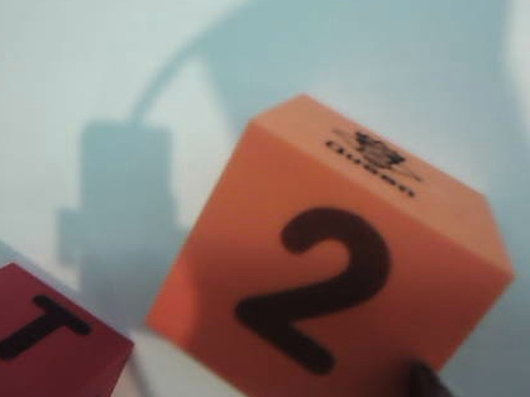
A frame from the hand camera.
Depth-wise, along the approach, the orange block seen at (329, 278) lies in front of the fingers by 1.8 centimetres.
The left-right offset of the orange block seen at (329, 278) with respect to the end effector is 2.6 centimetres right.
